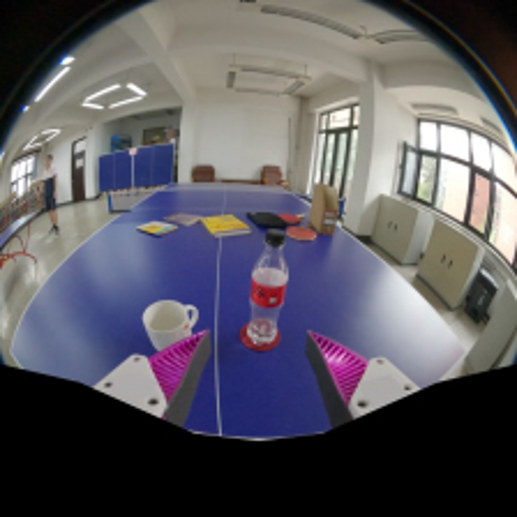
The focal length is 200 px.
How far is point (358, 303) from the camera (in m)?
0.550
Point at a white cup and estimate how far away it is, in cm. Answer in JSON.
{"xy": [165, 321], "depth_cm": 37.9}
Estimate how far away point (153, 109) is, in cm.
460.4
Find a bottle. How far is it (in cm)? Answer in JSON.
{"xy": [271, 275], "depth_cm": 32.0}
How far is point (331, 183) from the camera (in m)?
4.960
